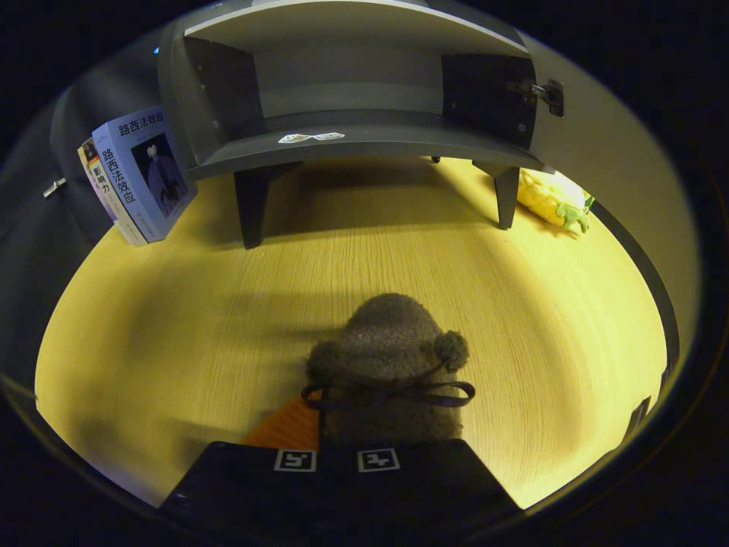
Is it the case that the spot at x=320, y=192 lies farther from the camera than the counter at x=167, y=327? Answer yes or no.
yes
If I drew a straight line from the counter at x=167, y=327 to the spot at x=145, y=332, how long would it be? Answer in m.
About 0.036 metres.
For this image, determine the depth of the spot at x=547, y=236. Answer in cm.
The camera is 28.3 centimetres from the spot at x=547, y=236.
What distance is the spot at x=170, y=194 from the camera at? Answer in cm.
Roughly 30.0 centimetres.
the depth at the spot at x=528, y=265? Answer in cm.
Somewhere near 24.3 centimetres.
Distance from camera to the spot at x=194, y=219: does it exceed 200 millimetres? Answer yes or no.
yes
